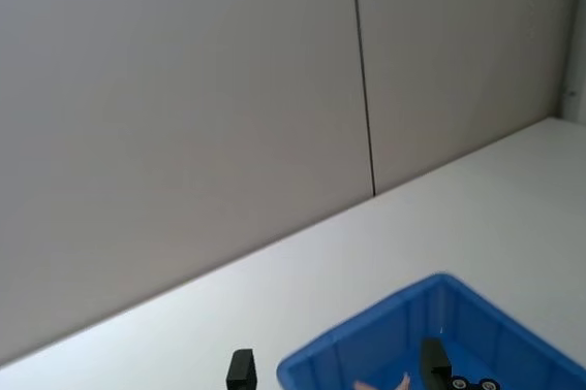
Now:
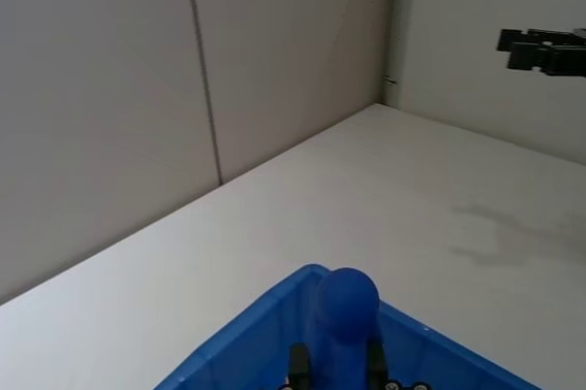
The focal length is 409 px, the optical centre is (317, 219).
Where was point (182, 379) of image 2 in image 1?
[310, 353]
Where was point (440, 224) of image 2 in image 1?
out of view
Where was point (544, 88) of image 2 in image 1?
out of view
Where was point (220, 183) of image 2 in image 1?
[373, 194]
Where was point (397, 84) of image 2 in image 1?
[577, 95]
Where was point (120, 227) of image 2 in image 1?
[285, 227]
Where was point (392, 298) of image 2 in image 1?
[534, 322]
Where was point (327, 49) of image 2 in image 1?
[491, 63]
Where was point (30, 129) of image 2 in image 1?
[226, 144]
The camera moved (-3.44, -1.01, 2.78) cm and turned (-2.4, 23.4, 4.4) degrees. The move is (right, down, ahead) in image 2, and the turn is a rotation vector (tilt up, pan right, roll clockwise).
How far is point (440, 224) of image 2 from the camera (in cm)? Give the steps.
In image 1: out of view, so can't triangulate
Depth ≈ 53.2 cm
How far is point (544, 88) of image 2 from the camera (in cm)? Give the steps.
In image 1: out of view, so can't triangulate
Depth ≈ 65.0 cm
